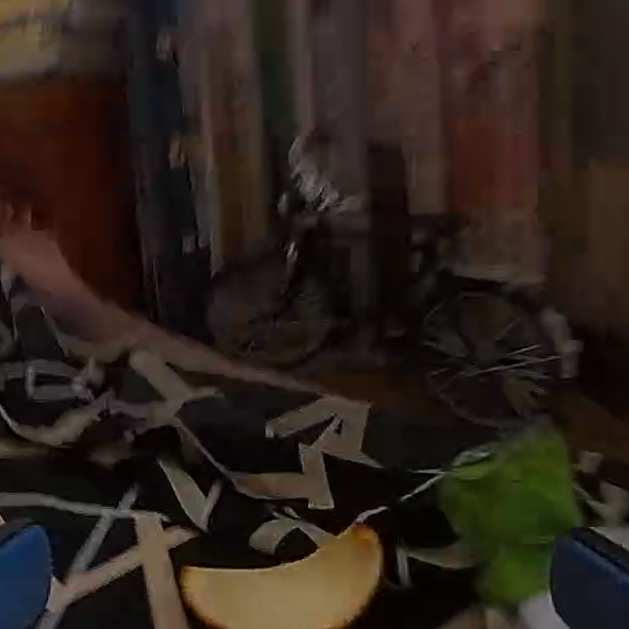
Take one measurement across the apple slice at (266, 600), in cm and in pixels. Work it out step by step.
Actual span ~ 6.2 cm
Endpoints: (198, 619), (384, 569)
Span in the image = sqrt((384 - 198)**2 + (619 - 569)**2) = 193 px
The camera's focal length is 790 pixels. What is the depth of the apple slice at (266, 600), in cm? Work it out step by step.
Depth = focal length * actual span / span in the image = 790 * 6.2 / 193 = 25.4 cm
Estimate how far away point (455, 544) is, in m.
0.255
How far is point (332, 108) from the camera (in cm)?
36.0
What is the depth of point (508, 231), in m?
0.337
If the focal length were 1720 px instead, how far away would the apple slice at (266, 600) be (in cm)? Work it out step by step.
Depth = focal length * actual span / span in the image = 1720 * 6.2 / 193 = 55.3 cm
